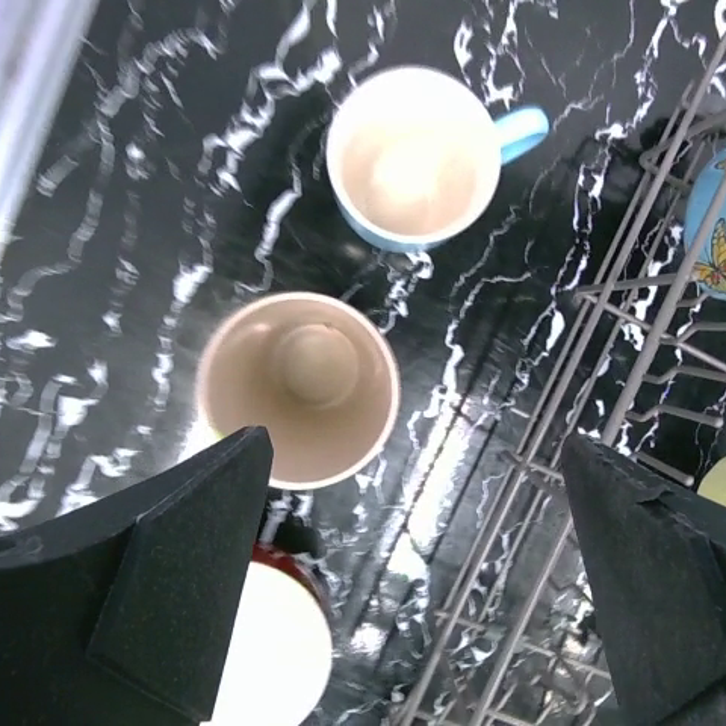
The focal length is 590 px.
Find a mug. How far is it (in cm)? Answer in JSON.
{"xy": [416, 152], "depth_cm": 35.8}
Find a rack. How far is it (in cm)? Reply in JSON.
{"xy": [540, 673], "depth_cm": 42.4}
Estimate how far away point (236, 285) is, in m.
0.375
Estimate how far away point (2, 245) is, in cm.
35.7
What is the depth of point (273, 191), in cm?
37.3
